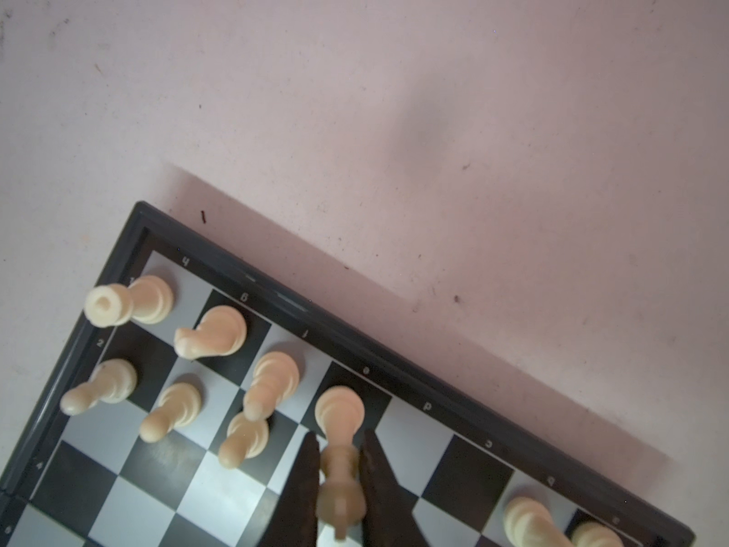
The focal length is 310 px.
- Depth estimate for the spot at (619, 389), please. Report lengths in metres.
= 0.149
- Which one's further back, the spot at (465, 83) or the spot at (396, 407)?
= spot at (465, 83)
- Tell me how far it is between the spot at (465, 83) and the spot at (619, 389). Report lengths in metres.
= 0.146
- Depth to the spot at (605, 436), please. Report lengths in metres.
= 0.149
- I'd like the distance from the camera to the spot at (295, 318). Report lengths in metres.
= 0.119
- So is the spot at (584, 147) further from the camera than 0.36 m, would you say?
= No.
